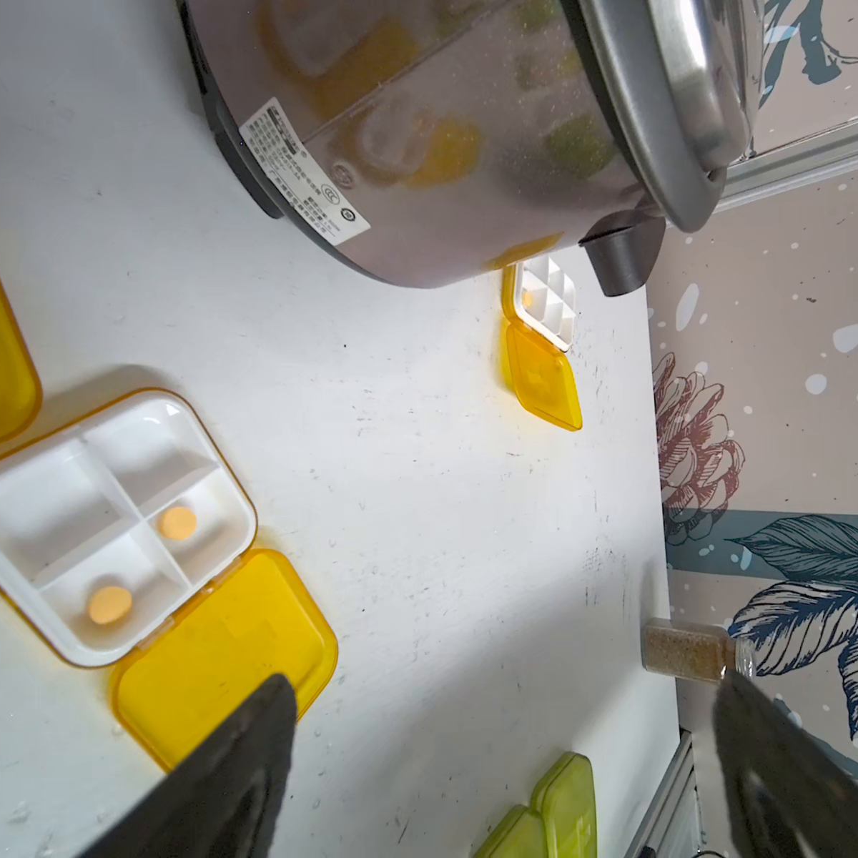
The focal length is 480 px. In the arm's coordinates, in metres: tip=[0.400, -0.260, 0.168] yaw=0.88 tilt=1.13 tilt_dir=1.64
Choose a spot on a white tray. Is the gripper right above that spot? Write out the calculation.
White tray: at (53, 513)
Where the gripper would land: (170, 619)
Offset right in the picture ≈ -0.035 m
Offset up in the picture ≈ 0.035 m
Picture right, in the arm's axes = (cos(yaw), sin(yaw)) = (cos(0.88), sin(0.88)) = (0.637, 0.771)
Picture up, in the arm's axes = (-sin(yaw), cos(yaw)) = (-0.771, 0.637)
Move = offset right × picture right + offset up × picture up = -0.035 × (0.637, 0.771) + 0.035 × (-0.771, 0.637) = (-0.049, -0.005) m
Goal = tip + move = (0.400, -0.260) + (-0.049, -0.005) = (0.351, -0.265) m
Distance to move = √((-0.049)² + (-0.005)²) = 0.049 m
Lined up (within 0.02 m)? 0.049 ≥ 0.02, so no
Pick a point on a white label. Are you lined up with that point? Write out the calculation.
White label: at (287, 162)
Where the gripper would land: (170, 619)
Offset right in the picture ≈ 0.002 m
Offset up in the picture ≈ 0.153 m
Picture right, in the arm's axes = (cos(yaw), sin(yaw)) = (cos(0.88), sin(0.88)) = (0.637, 0.771)
Picture up, in the arm's axes = (-sin(yaw), cos(yaw)) = (-0.771, 0.637)
Move = offset right × picture right + offset up × picture up = 0.002 × (0.637, 0.771) + 0.153 × (-0.771, 0.637) = (-0.117, 0.099) m
Goal = tip + move = (0.400, -0.260) + (-0.117, 0.099) = (0.283, -0.161) m
Distance to move = √((-0.117)² + 0.099²) = 0.153 m
Lined up (within 0.02 m)? 0.153 ≥ 0.02, so no
